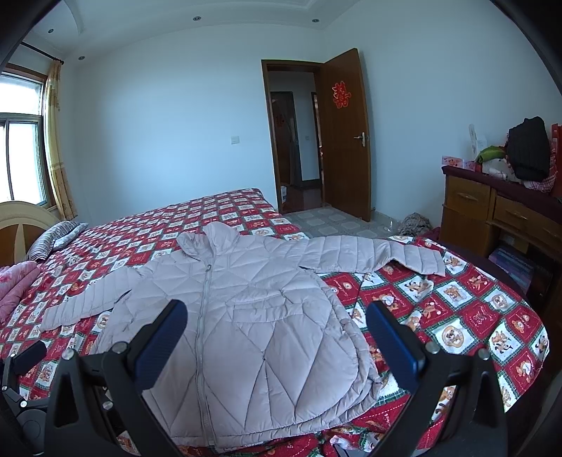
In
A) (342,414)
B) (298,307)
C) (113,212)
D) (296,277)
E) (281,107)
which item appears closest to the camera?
(342,414)

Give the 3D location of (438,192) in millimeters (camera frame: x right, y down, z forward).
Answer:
(1314, -372, 1338)

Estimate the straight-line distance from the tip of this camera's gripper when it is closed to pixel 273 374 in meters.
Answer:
0.12

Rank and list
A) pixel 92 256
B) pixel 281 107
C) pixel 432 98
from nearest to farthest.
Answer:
pixel 92 256 < pixel 432 98 < pixel 281 107

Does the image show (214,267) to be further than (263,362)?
Yes

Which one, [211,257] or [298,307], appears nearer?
[298,307]

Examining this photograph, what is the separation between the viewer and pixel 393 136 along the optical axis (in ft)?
5.43

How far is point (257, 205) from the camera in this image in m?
1.05

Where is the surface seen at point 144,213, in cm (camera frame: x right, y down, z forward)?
(-93.4, -17.6, 132.3)

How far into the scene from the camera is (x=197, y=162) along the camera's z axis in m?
2.12

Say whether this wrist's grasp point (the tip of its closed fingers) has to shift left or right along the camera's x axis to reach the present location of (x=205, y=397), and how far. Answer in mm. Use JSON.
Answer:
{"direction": "left", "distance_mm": 74}

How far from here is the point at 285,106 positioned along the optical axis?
3.35m

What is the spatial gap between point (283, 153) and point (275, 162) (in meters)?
1.43

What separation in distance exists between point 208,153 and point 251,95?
2.754ft

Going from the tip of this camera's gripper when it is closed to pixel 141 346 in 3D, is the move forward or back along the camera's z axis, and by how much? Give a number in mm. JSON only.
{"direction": "back", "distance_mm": 65}

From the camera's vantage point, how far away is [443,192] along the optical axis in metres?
1.29

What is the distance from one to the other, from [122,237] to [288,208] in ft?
7.33

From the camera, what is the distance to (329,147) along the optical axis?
2.59m

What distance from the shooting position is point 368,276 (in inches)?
13.68

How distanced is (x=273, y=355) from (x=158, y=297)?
246 mm

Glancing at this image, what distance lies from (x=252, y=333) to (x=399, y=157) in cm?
204.5

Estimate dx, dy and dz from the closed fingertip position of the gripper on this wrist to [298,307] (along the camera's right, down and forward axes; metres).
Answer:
(0.028, 0.051, 0.134)

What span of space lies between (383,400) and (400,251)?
0.26 meters

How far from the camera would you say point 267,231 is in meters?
0.72

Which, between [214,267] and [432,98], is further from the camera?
[432,98]

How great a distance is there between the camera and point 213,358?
0.21 metres

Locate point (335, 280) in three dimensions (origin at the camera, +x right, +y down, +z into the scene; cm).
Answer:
(10.2, 7.1, 35.0)
